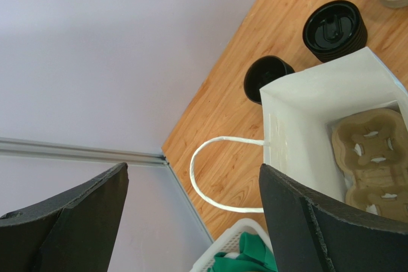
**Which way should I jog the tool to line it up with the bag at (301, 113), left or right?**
Right

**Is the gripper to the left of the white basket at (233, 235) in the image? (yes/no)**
Yes

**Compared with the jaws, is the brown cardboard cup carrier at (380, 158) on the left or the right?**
Right

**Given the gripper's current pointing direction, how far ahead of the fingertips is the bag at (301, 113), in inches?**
About 7.2 inches

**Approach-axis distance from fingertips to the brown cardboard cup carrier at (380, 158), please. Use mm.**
About 157 millimeters

